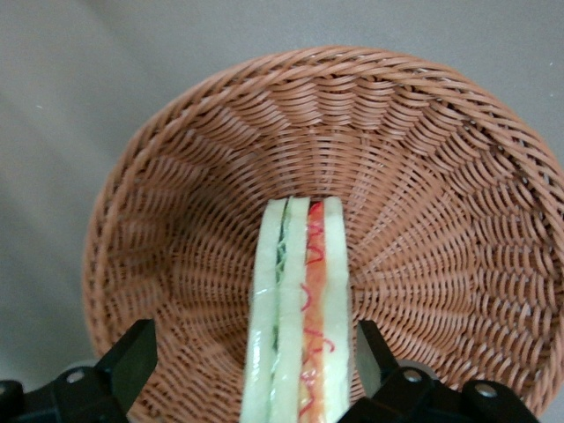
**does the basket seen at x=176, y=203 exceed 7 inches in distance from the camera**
yes

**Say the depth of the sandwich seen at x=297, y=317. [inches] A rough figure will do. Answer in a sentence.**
The z-distance from the camera to the sandwich seen at x=297, y=317 is 7 inches.

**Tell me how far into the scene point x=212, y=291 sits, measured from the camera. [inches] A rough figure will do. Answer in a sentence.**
The depth of point x=212, y=291 is 10 inches.

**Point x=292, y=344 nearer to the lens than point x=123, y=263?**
yes

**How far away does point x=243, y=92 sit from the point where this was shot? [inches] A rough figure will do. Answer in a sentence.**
The camera is separated from point x=243, y=92 by 7 inches.

